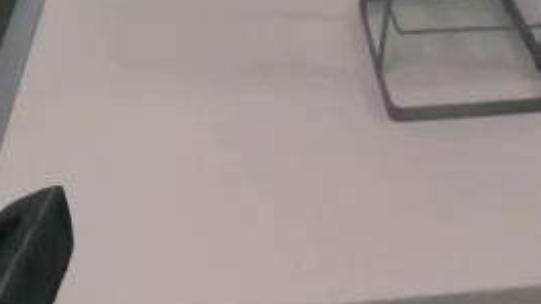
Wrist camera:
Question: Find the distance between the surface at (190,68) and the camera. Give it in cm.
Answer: ~50.7 cm

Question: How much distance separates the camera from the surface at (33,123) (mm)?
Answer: ~466 mm

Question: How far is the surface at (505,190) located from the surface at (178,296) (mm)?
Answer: ~207 mm

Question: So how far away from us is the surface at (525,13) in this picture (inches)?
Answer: ~21.7 in

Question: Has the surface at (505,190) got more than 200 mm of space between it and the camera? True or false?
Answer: true

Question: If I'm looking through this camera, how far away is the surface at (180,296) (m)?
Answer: ~0.354 m

